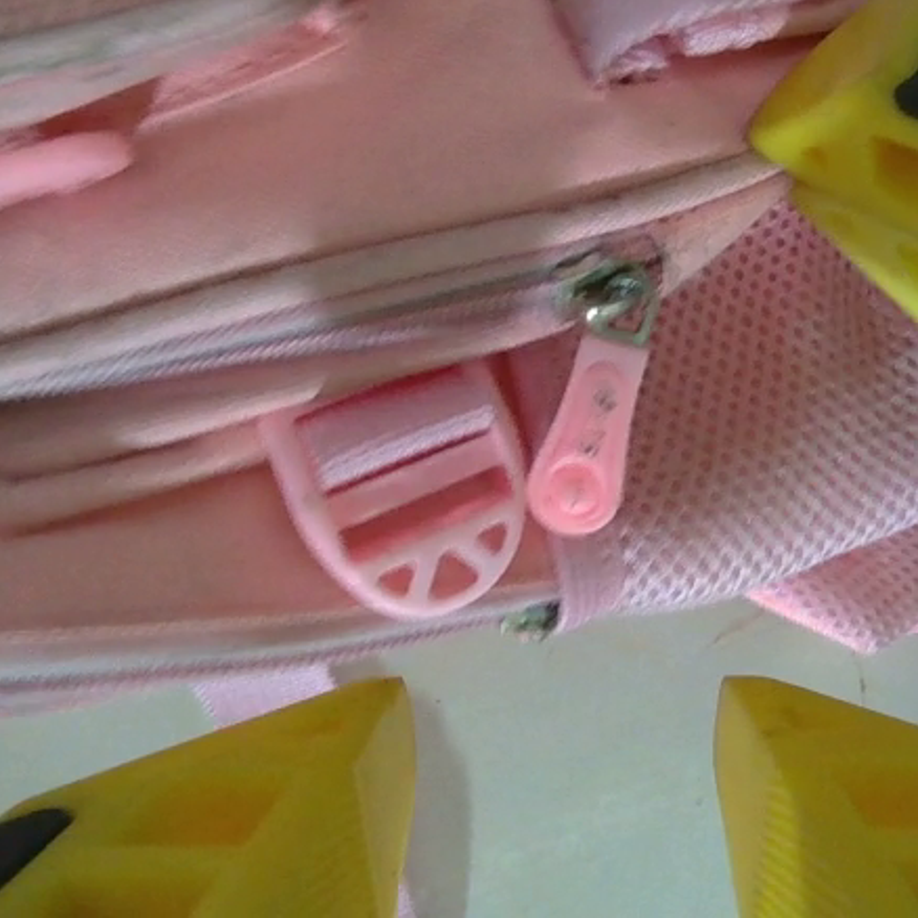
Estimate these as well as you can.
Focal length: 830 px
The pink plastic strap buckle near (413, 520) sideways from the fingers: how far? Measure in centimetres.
Should be 2.1 cm left.
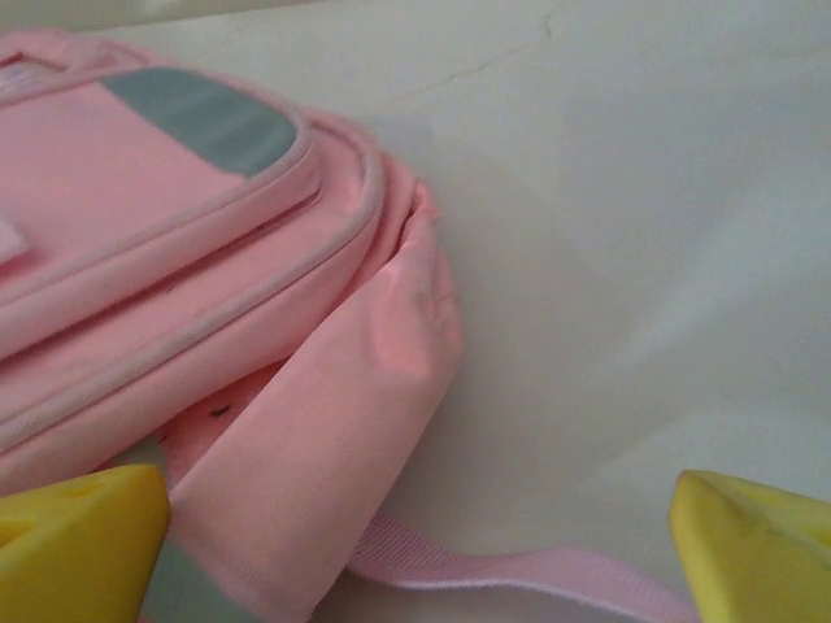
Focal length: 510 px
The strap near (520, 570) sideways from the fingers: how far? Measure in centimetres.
Should be 2.5 cm right.
